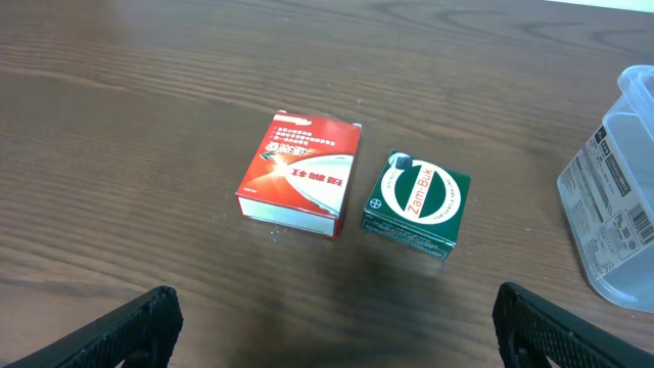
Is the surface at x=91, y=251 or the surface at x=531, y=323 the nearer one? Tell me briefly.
That's the surface at x=531, y=323.
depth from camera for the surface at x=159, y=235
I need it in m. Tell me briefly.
It's about 0.231 metres away.
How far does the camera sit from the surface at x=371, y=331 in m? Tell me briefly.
The surface at x=371, y=331 sits about 0.199 metres away.
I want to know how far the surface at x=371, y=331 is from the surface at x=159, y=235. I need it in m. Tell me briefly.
They're about 0.157 metres apart.
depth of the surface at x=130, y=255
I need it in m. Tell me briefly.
Depth: 0.222 metres.
